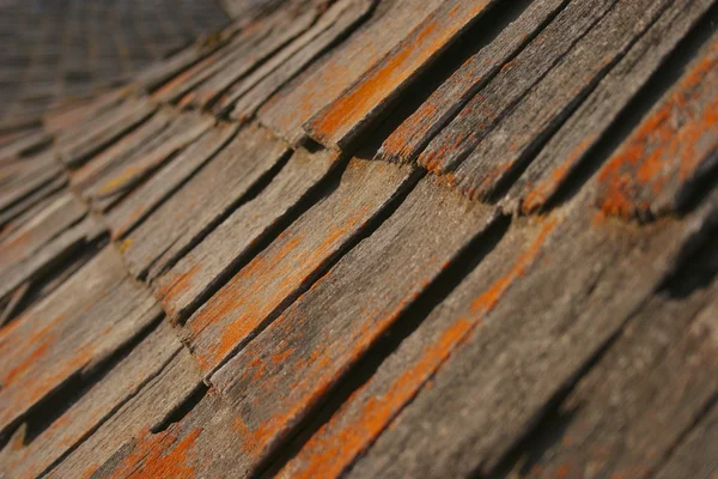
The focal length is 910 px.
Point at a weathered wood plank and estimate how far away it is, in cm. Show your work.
Position in the image: (345, 314)
Edge pixels: (239, 419), (462, 199)
Size in the image = sqrt((462 - 239)^2 + (419 - 199)^2) = 313 px
Physical size: about 15.0 cm
Depth = focal length * physical size / size in the image = 910 * 15.0 / 313 = 43.6 cm
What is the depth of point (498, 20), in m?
0.505
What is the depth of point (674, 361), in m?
0.346
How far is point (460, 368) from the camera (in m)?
0.383
